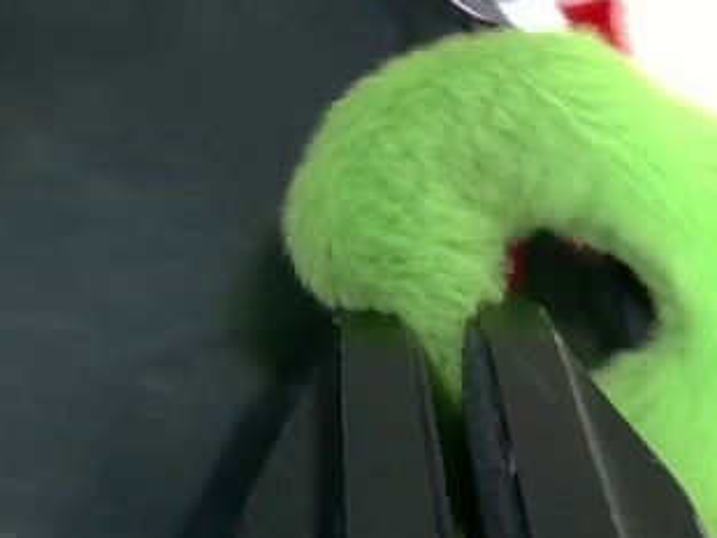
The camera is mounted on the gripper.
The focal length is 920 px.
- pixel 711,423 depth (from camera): 3.7 inches
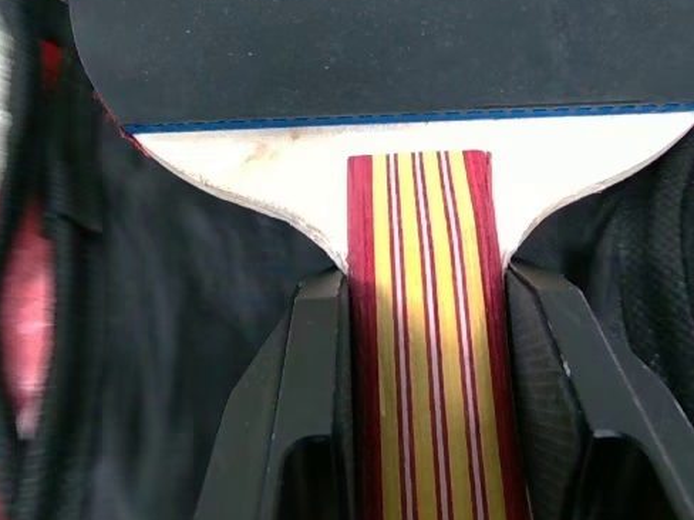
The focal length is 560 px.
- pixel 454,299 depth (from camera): 3.3 inches
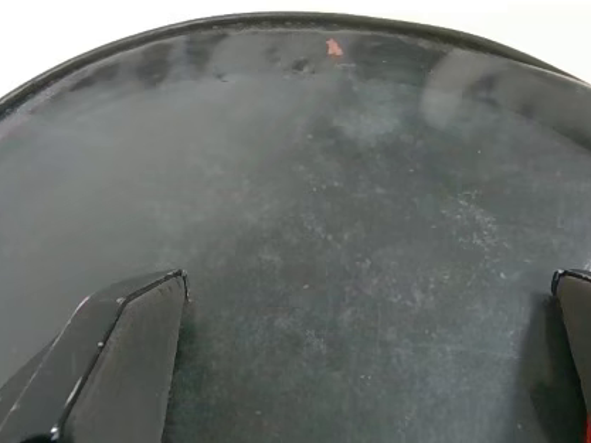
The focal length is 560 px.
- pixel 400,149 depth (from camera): 5.3 inches
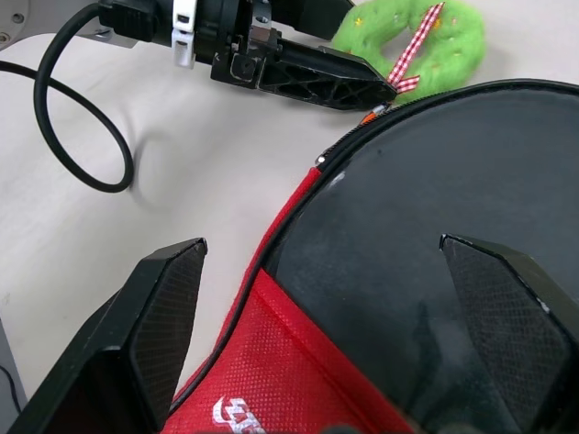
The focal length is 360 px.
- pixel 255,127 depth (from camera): 8.7 inches
